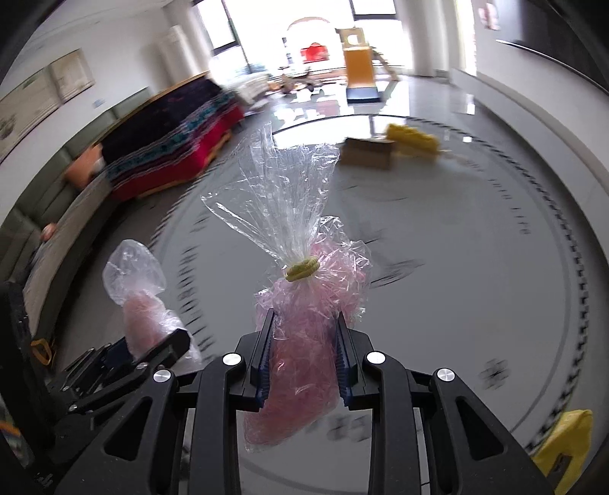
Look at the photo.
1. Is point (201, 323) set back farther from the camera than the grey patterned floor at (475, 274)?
yep
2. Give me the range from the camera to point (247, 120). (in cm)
roughly 206.7 cm
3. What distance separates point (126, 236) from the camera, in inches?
roughly 50.8 in
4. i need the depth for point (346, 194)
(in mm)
roughly 340 mm
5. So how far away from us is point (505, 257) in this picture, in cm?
roughly 21.4 cm
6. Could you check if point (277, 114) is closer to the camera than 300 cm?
yep
